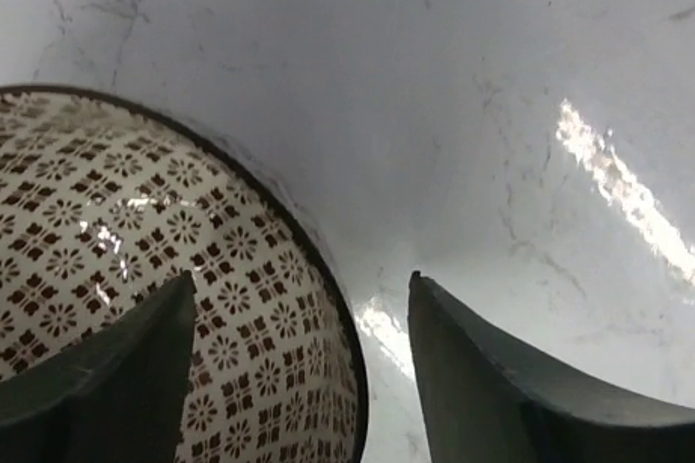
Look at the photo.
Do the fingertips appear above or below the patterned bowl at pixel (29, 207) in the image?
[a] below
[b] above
a
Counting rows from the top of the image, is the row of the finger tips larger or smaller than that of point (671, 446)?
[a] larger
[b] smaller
b
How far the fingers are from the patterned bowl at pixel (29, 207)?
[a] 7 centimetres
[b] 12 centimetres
a
